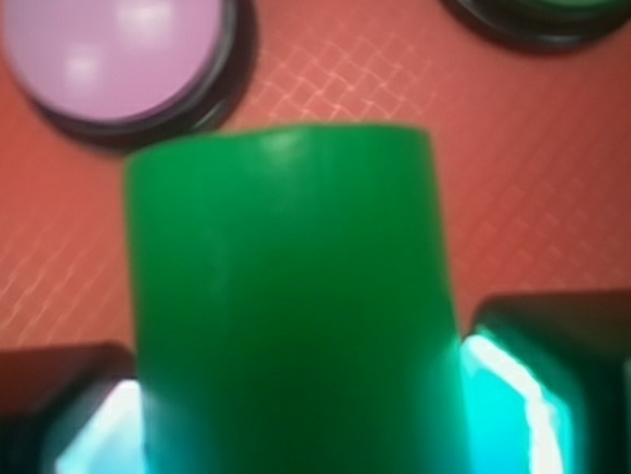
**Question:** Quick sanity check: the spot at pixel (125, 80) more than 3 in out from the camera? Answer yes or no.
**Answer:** yes

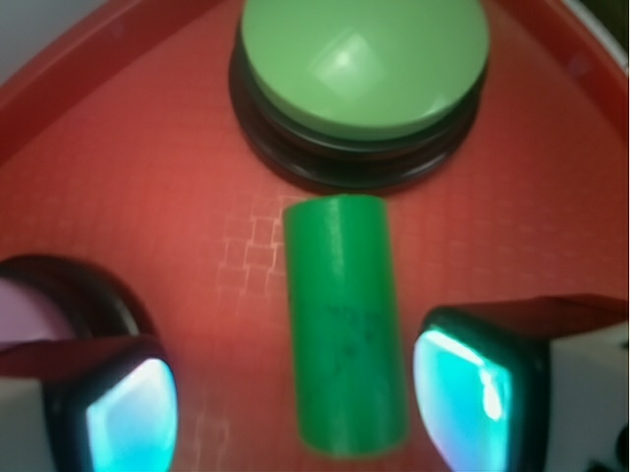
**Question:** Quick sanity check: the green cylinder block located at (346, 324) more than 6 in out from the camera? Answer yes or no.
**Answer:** no

